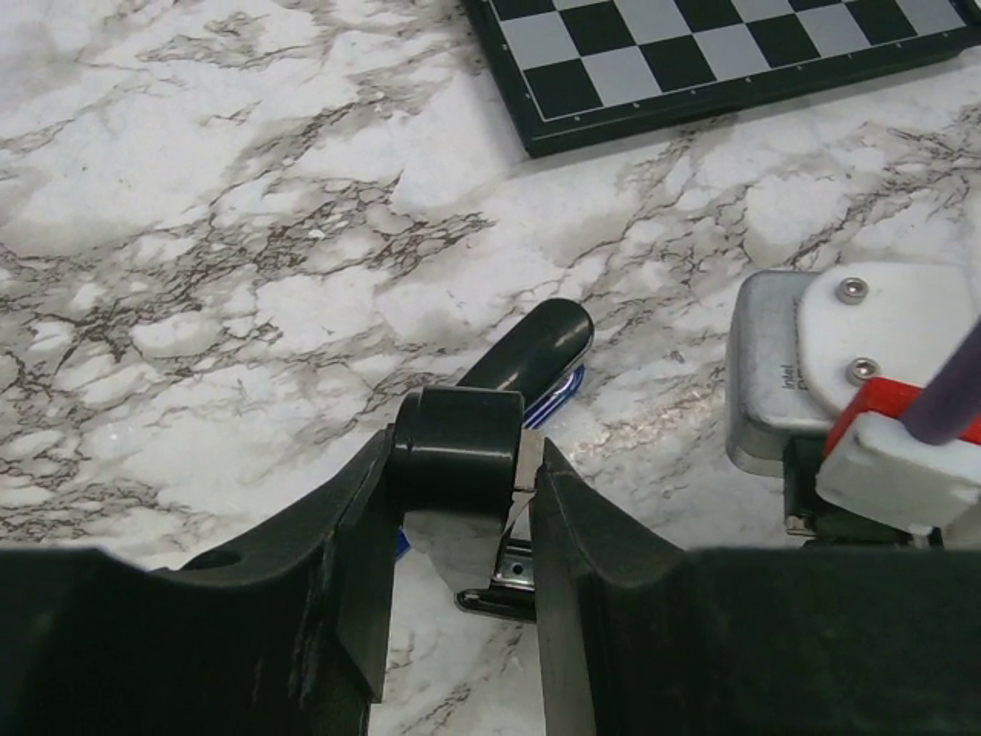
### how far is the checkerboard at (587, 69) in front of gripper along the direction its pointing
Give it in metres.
approx. 0.260 metres

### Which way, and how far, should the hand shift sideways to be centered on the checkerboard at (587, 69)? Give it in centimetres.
right by 5.8 centimetres

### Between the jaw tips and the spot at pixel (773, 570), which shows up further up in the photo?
the jaw tips

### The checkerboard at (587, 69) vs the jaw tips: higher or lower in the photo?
higher

